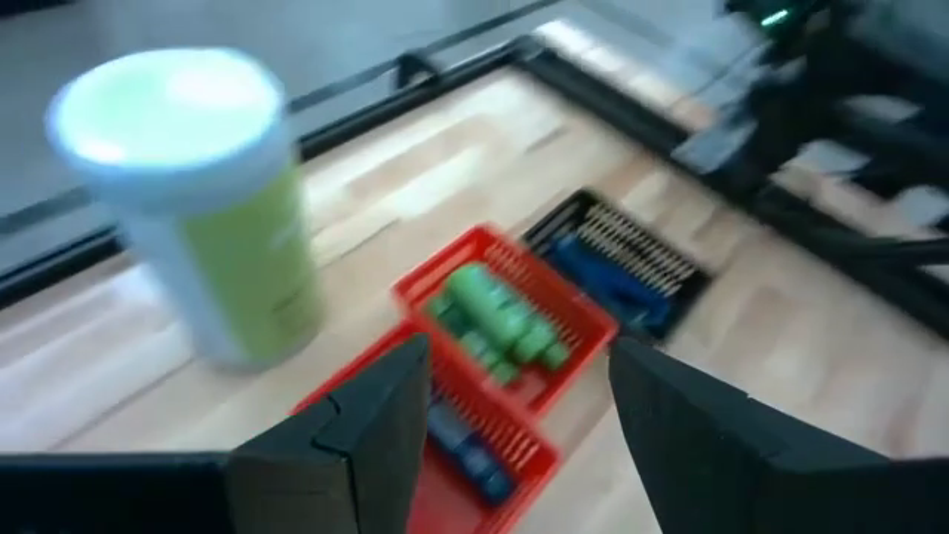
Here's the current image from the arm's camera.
the dark blue squeeze tube offset from gripper (L/R) = 0.03 m left
the dark blue squeeze tube height off gripper centerline, wrist view = 0.18 m down
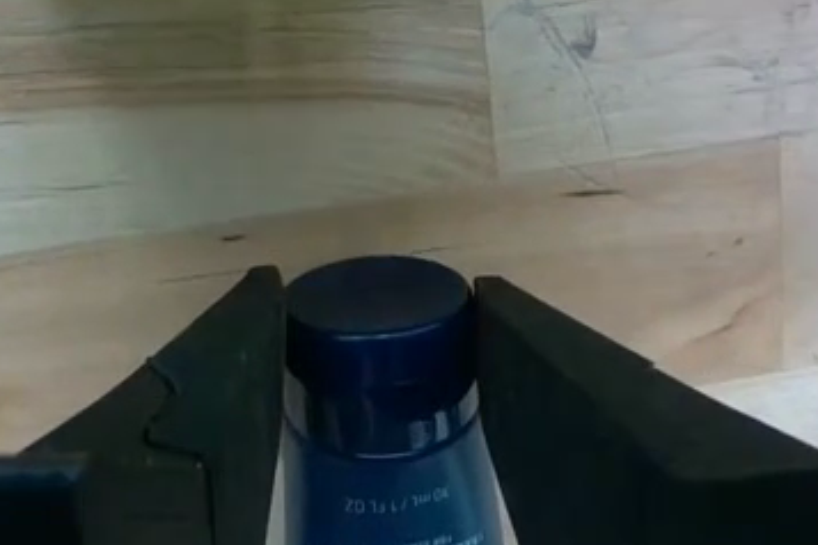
the dark-blue tube height off gripper centerline, wrist view = 0.02 m down
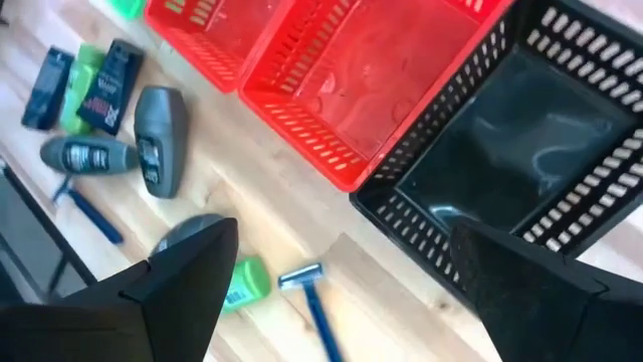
the red basket at (356, 55) height off gripper centerline, wrist view = 0.06 m up
